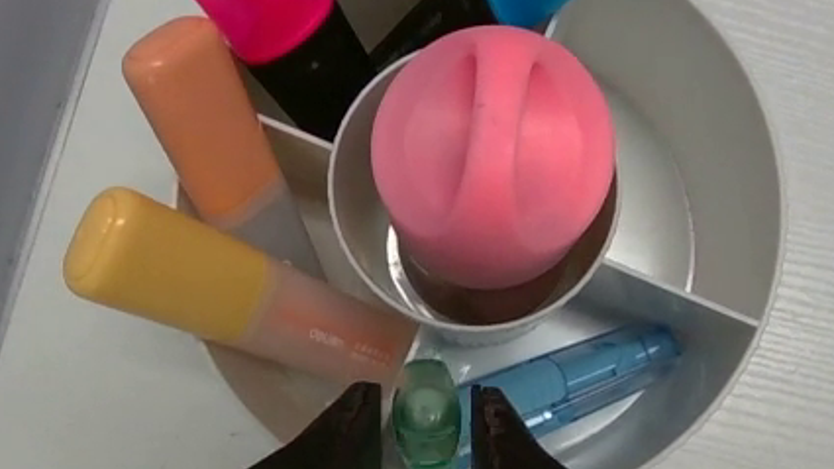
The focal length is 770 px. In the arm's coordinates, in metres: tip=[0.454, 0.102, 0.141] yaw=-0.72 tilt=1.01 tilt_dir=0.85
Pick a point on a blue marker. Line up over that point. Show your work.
Blue marker: pixel (556, 387)
Spot straight below the gripper: (424, 402)
Error right in the picture ≈ 0.032 m
Error up in the picture ≈ 0.004 m
Picture right, in the arm's axes = (cos(yaw), sin(yaw)) = (cos(-0.72), sin(-0.72)) = (0.752, -0.659)
Picture up, in the arm's axes = (-sin(yaw), cos(yaw)) = (0.659, 0.752)
Move = error right × picture right + error up × picture up = 0.032 × (0.752, -0.659) + 0.004 × (0.659, 0.752) = (0.027, -0.018) m
New position = tip + move = (0.454, 0.102) + (0.027, -0.018) = (0.481, 0.084) m
Length of the move = √(0.027² + (-0.018)²) = 0.032 m
Lined up before the move (within 0.02 m)? 0.032 ≥ 0.02, so no
